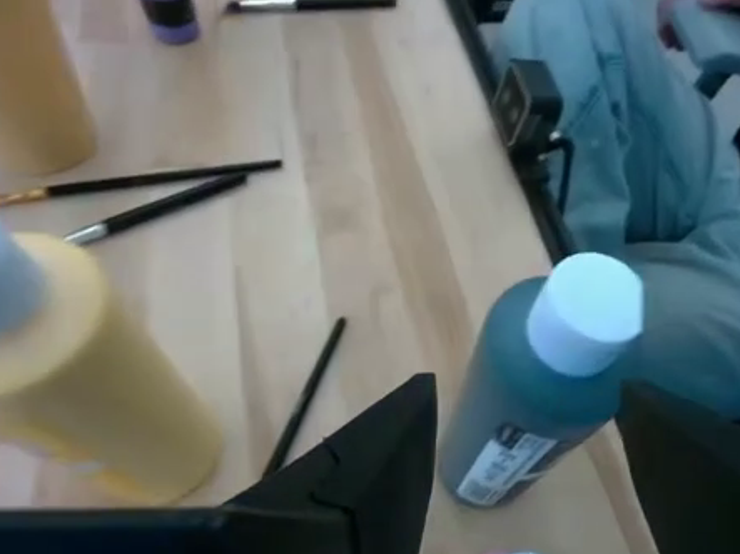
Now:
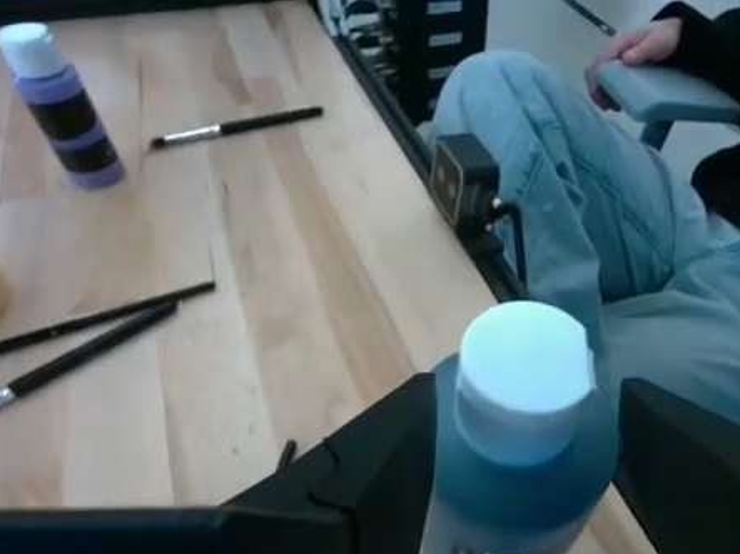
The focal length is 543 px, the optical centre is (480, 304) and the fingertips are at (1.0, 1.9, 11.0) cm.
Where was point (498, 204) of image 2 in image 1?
[555, 138]
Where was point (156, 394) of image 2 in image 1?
[226, 255]
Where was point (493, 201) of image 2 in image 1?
[551, 134]
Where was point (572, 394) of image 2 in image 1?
[620, 333]
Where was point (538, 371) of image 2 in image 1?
[601, 309]
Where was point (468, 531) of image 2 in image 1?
[516, 413]
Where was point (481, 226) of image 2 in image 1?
[535, 154]
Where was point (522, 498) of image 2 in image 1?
[558, 399]
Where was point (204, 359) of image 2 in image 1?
[270, 232]
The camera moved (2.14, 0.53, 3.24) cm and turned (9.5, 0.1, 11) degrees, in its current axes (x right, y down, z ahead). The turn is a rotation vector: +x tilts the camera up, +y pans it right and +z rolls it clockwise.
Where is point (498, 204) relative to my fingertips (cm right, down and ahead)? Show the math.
Same point in image 1: (555, 138)
Lens distortion: small
Corrected for the turn = (555, 138) rotated by (-9.5, -0.1, -11) degrees = (528, 221)
Disparity in x = 528 - 498 = 30 px
Pixels from centre = 528 - 480 = 48 px
Depth = (focal length × move right - pixels from centre × move ahead) / disparity = (543 × 2.14 - 48 × 3.24) / 30 = (1162.02 - 155.52) / 30 = 1006.5 / 30 = 33.5 cm
Right of the camera = (x - centre x) × depth / focal length = (498 - 480) × 33.5 / 543 = 1.1 cm
Down from the camera = (y - centre y) × depth / focal length = (204 - 304) × 33.5 / 543 = -6.2 cm
From the fingertips = (right, down, depth) - fingertips = (1.1, -6.2, 33.5) - (1.0, 1.9, 11.0) = (0.1, -8.1, 22.5) cm
Would the fingertips close on that exact spot? no
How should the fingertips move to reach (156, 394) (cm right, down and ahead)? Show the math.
Same point in image 1: (226, 255)
Lens distortion: small
Corrected for the turn = (226, 255) rotated by (-9.5, -0.1, -11) degrees = (227, 395)
Disparity in x = 227 - 156 = 71 px
Pixels from centre = 227 - 480 = -253 px
Depth = (focal length × move right - pixels from centre × move ahead) / disparity = (543 × 2.14 - (-253) × 3.24) / 71 = (1162.02 - (-819.72)) / 71 = 1981.74 / 71 = 27.9 cm
Right of the camera ≈ -16.9 cm
Down from the camera ≈ 4.7 cm
From the fingertips = (right, down, depth) - fingertips = (-16.9, 4.7, 27.9) - (1.0, 1.9, 11.0) = (-17.9, 2.8, 16.9) cm
Would the fingertips close on that exact spot? no
